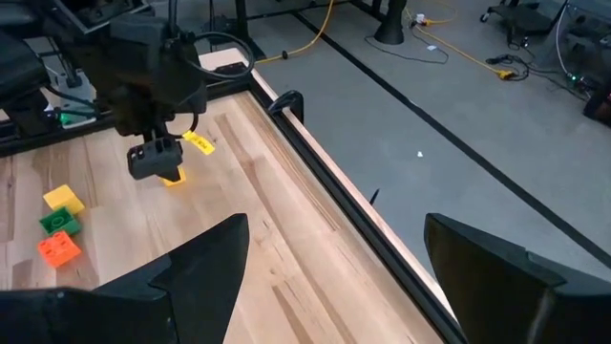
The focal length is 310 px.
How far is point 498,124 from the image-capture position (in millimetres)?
2016

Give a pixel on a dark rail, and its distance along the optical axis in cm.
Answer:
[315,172], 50.3 cm

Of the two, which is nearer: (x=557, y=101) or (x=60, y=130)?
(x=60, y=130)

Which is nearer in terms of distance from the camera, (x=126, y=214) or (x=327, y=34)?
(x=126, y=214)

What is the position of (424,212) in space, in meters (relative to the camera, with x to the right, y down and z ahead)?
(0.552, 0.197, 1.521)

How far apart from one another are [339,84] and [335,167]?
1.85 metres

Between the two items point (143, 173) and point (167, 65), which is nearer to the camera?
point (167, 65)

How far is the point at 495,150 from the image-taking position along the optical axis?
1845mm

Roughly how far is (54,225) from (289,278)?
0.31 meters

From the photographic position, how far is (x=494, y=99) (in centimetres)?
220.8

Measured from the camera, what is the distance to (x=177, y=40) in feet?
0.92

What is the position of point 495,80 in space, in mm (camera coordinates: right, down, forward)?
(1421, -708, 2379)

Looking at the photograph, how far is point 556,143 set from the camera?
1.92m

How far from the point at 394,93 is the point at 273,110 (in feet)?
5.88

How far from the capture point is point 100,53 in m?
0.29

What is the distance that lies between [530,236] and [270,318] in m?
1.55

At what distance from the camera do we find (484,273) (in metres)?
0.07

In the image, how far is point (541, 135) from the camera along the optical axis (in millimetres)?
1962
